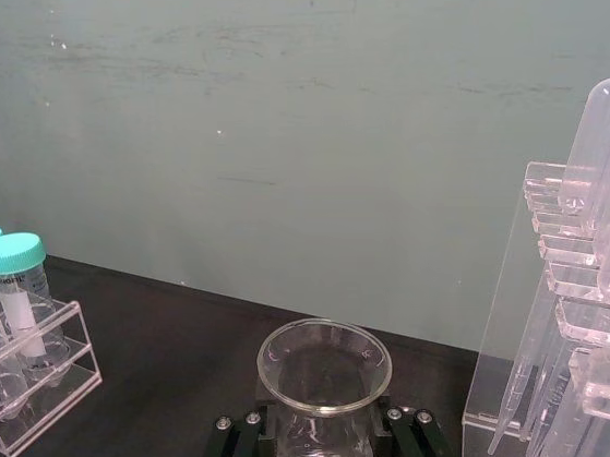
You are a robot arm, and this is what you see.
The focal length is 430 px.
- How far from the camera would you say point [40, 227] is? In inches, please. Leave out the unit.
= 42.1
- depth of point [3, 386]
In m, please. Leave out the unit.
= 0.266
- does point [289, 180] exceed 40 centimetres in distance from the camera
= yep
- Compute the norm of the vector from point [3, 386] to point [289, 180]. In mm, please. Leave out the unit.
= 557
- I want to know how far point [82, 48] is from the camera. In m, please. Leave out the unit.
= 0.787
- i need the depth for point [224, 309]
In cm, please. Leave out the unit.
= 40.8
